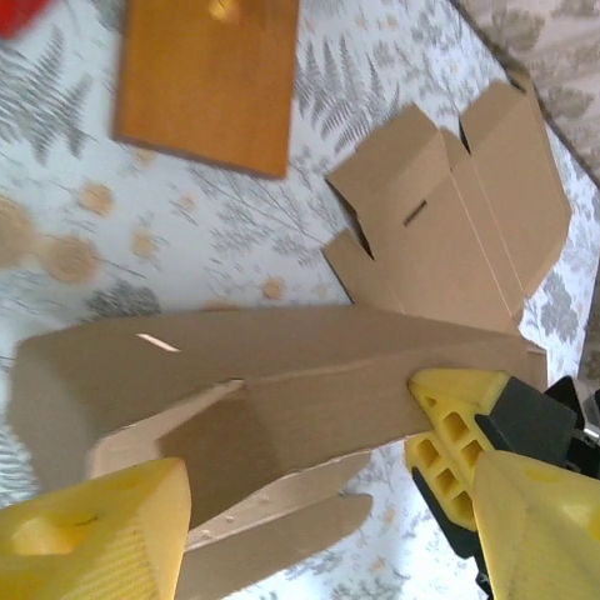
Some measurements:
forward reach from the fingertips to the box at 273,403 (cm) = 6.3
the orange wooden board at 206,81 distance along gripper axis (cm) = 27.3
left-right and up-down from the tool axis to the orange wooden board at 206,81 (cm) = left: 7.8, then up: 6.2
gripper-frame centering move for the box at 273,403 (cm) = left: 1.9, then down: 3.1
